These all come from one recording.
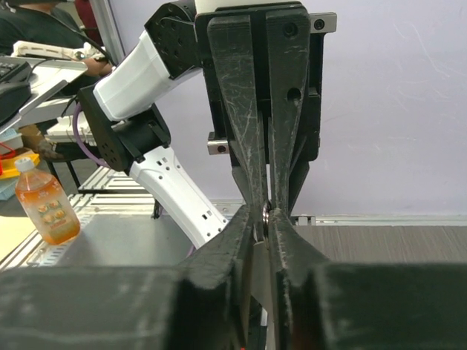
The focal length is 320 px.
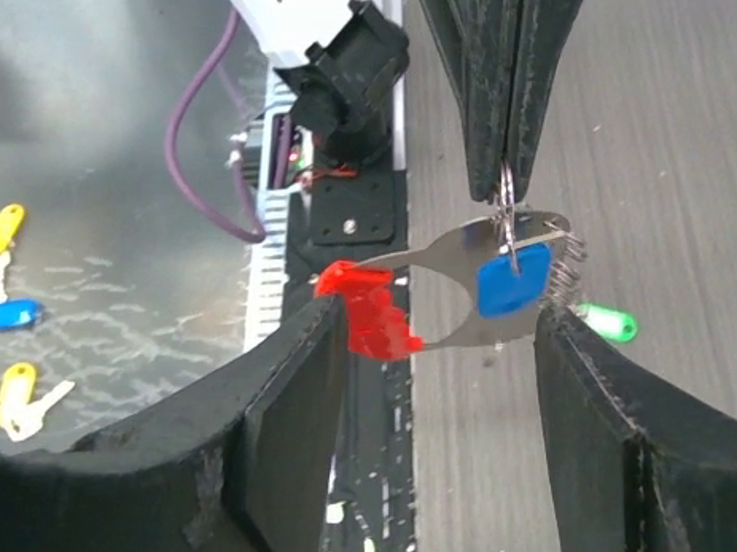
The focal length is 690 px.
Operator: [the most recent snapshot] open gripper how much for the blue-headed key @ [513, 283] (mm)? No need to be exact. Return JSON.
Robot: {"result_mm": 22}
